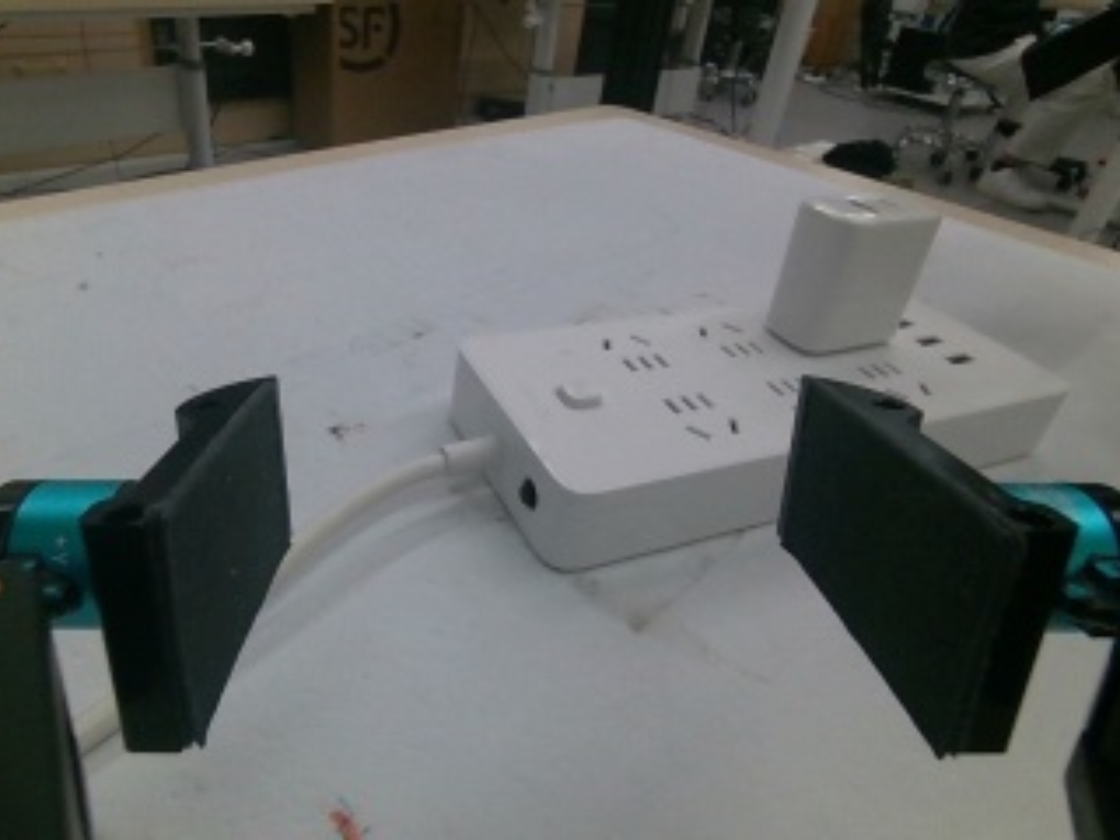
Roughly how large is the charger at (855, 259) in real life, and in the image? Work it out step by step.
Physical size: about 5.5 cm
Edges: (827, 352), (874, 199)
Apparent size = sqrt((874 - 827)^2 + (352 - 199)^2) = 160 px
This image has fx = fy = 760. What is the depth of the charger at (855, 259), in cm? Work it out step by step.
Distance = focal length * physical size / apparent size = 760 * 5.5 / 160 = 26.1 cm
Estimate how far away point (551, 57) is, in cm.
222.1
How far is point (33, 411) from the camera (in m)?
0.255
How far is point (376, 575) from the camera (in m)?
0.210
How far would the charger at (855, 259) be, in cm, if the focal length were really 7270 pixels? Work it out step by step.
Distance = focal length * physical size / apparent size = 7270 * 5.5 / 160 = 249.9 cm
